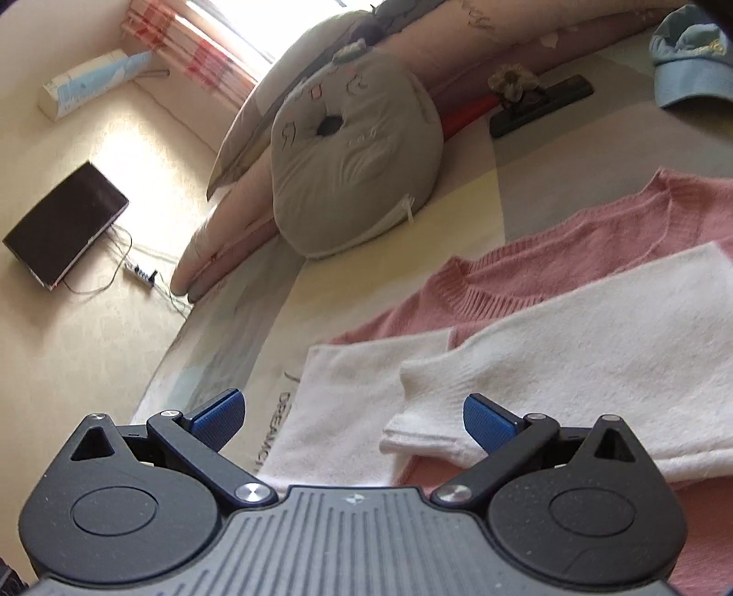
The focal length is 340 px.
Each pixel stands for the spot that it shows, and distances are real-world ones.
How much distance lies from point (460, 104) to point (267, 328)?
477 mm

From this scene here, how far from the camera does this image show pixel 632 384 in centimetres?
10.5

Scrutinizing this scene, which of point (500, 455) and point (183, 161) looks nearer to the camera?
point (500, 455)

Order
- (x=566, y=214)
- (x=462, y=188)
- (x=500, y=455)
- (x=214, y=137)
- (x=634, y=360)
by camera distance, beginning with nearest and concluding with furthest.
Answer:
(x=500, y=455) → (x=634, y=360) → (x=566, y=214) → (x=462, y=188) → (x=214, y=137)

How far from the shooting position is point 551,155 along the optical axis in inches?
10.33

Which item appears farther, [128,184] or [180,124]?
[180,124]

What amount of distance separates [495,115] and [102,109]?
258.8cm

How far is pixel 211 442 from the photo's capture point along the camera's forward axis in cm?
9.8

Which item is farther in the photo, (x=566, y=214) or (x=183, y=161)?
(x=183, y=161)

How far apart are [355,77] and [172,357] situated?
0.91m

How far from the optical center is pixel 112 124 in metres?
1.64

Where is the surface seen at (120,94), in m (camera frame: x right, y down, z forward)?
(-1.761, -1.670, 1.699)

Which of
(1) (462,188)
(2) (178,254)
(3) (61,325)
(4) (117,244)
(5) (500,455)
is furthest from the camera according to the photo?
(2) (178,254)

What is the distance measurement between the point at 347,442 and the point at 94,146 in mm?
2424

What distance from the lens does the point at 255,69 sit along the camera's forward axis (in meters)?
1.92

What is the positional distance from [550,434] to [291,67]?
77.7cm

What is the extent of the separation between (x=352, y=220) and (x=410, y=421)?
0.990ft

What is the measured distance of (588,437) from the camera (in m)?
0.07

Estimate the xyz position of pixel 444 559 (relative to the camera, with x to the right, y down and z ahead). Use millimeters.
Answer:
(14, 37, 41)

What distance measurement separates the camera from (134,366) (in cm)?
149.4

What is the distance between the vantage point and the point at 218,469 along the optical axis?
2.50 inches

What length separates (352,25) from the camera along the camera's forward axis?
0.46m

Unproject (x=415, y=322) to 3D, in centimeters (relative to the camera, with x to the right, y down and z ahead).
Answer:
(4.8, 0.5, 26.4)
